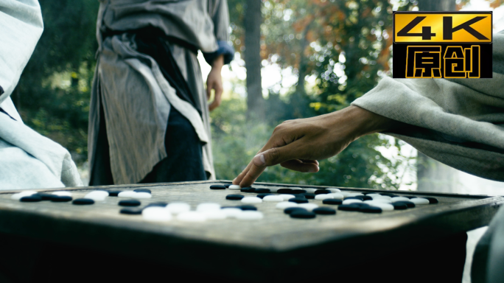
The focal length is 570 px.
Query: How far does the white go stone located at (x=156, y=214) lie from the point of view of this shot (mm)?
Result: 401 millimeters.
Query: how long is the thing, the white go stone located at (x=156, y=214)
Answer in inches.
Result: I'd put the white go stone located at (x=156, y=214) at 0.9 inches.
